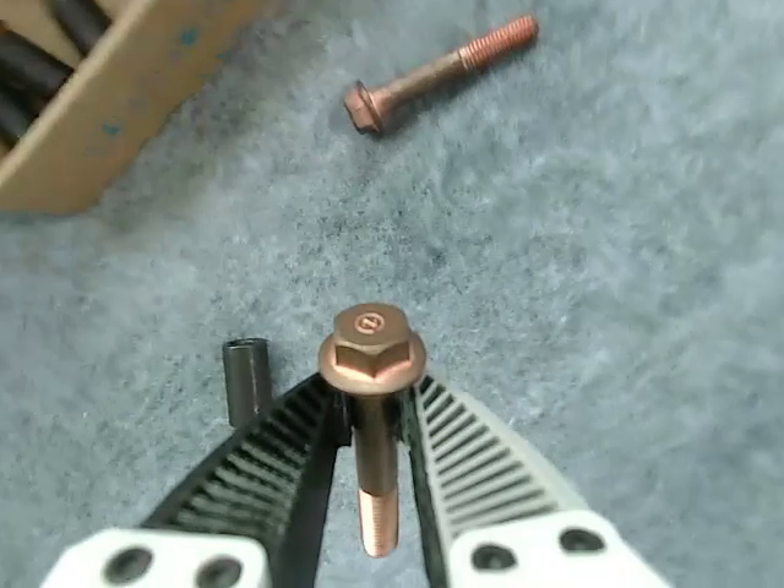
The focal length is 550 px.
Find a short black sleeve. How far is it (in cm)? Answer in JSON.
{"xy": [248, 381], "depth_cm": 22.1}
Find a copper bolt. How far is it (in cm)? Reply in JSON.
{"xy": [374, 369], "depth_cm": 11.2}
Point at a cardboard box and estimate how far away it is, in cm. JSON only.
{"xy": [116, 116], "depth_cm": 20.4}
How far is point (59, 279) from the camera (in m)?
0.247
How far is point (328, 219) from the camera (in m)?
0.225
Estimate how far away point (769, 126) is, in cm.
19.5
